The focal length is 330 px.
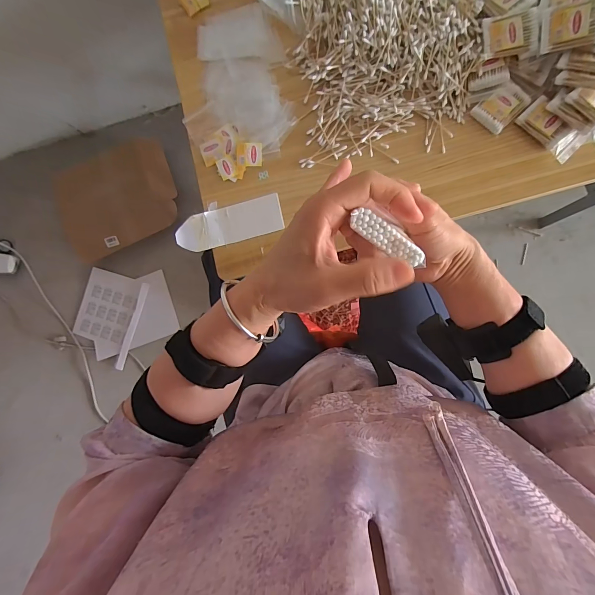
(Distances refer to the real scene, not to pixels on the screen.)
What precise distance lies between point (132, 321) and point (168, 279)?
18.3cm

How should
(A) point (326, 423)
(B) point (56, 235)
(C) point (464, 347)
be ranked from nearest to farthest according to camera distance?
(A) point (326, 423), (C) point (464, 347), (B) point (56, 235)

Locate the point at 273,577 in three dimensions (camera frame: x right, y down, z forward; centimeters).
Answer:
(-1.0, 12.9, 16.3)

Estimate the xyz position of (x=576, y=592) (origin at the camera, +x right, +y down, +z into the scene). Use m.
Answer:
(0.123, 0.128, 0.147)

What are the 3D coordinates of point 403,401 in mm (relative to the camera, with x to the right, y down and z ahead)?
(87, 83, 270)

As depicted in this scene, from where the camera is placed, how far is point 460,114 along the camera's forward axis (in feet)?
1.626

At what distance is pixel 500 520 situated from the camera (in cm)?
17.3

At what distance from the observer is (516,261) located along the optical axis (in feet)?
3.054

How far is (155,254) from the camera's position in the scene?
1104 millimetres

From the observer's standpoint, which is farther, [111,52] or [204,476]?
[111,52]

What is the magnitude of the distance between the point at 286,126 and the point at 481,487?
1.791 ft

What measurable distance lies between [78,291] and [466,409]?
1.280 m

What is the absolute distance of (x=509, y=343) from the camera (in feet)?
0.944

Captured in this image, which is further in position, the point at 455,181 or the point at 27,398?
the point at 27,398

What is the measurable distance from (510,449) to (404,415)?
90 millimetres

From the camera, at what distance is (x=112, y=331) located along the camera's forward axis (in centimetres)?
114.7

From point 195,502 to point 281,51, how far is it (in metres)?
0.652

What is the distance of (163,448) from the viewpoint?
29.2 cm

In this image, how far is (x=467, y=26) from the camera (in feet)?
1.506

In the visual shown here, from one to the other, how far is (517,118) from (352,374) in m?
0.473

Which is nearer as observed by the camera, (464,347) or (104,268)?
(464,347)

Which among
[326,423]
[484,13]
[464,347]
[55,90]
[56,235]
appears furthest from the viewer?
[56,235]

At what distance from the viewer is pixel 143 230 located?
3.551ft
